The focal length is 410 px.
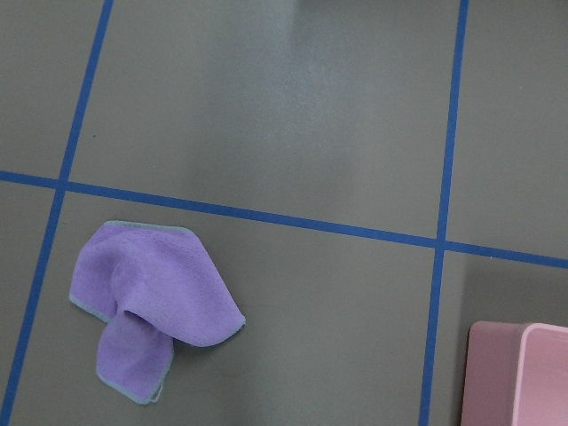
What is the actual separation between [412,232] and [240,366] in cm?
22.5

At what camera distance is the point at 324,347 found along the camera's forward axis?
0.42 meters

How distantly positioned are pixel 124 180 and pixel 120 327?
16.2 cm

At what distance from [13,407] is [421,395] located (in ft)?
1.31

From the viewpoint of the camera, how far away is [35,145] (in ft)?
1.40

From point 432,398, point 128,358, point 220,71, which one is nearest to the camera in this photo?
point 128,358

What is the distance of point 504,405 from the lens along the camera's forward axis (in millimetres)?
337

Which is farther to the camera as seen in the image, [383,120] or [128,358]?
[383,120]

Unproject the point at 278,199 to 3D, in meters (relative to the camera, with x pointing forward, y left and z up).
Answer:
(0.435, 0.007, 0.013)

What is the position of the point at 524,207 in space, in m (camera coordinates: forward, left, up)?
(0.449, -0.263, 0.005)

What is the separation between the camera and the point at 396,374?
41.6 centimetres

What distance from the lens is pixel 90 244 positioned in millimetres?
401

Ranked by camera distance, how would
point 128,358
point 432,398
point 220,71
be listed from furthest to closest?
point 220,71 > point 432,398 > point 128,358

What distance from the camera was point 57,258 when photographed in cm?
41.3

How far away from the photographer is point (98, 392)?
1.304 feet

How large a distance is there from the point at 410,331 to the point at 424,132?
215 mm

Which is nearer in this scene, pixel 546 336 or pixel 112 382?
pixel 112 382

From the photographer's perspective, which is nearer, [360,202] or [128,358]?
[128,358]

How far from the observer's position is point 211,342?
39.0 centimetres

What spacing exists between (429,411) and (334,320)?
13.1 cm

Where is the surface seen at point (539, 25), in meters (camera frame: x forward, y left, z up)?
(0.482, -0.300, 0.220)

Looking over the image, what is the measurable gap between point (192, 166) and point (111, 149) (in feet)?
0.28

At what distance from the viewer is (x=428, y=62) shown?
0.47m
